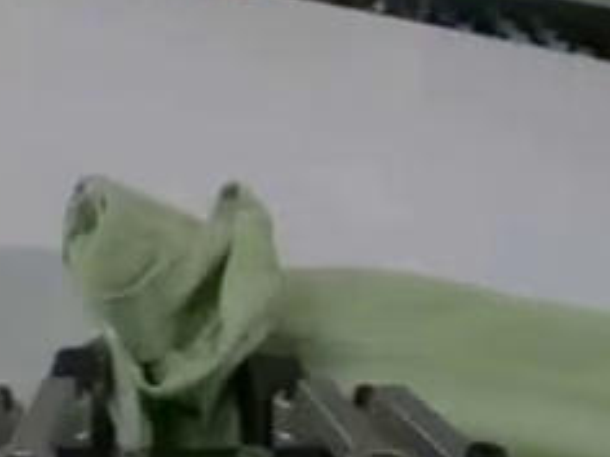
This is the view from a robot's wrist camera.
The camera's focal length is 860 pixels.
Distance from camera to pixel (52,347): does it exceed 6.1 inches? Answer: yes
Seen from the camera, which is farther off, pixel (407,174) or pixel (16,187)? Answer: pixel (407,174)
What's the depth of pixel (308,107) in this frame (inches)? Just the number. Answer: 17.0
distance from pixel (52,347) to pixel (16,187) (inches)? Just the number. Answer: 3.4
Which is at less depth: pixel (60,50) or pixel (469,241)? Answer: pixel (469,241)
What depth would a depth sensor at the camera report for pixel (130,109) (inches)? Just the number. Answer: 14.8
